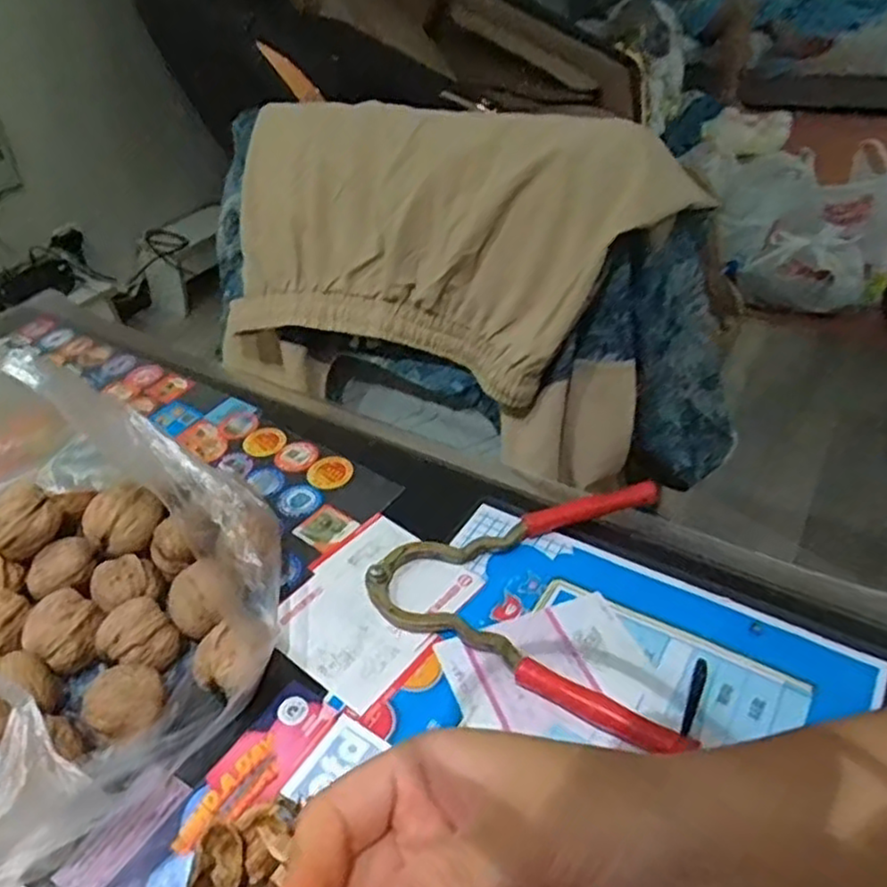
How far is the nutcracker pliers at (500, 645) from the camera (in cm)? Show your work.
Opposite edges: (369, 568), (697, 745)
Actual size across the line of sight ≈ 19.5 cm
Size in pixels = sqrt((697 - 369)^2 + (745 - 568)^2) = 373 px
Focal length ≈ 720 px
Distance from the camera = focal length * actual size / size in pixels = 720 * 19.5 / 373 = 37.6 cm
